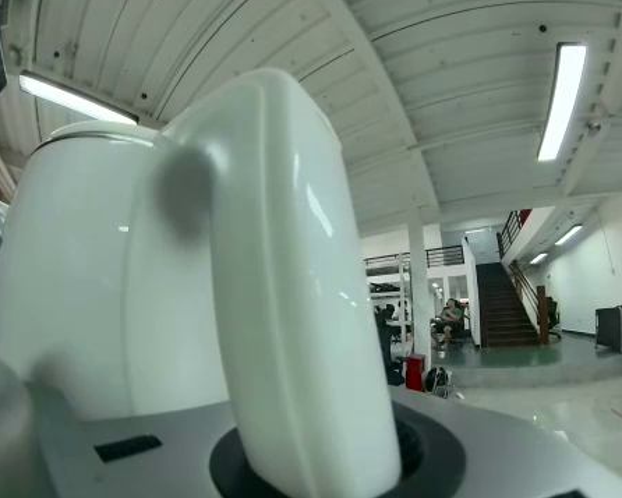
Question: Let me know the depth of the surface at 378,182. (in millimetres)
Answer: 2343 mm

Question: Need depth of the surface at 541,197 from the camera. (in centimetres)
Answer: 167.6 cm

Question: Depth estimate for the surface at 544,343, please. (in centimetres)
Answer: 197.7 cm

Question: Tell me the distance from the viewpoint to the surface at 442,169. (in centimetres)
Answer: 194.8 cm

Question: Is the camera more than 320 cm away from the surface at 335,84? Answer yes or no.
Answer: no

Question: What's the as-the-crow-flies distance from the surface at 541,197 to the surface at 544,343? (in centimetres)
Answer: 257.8 cm

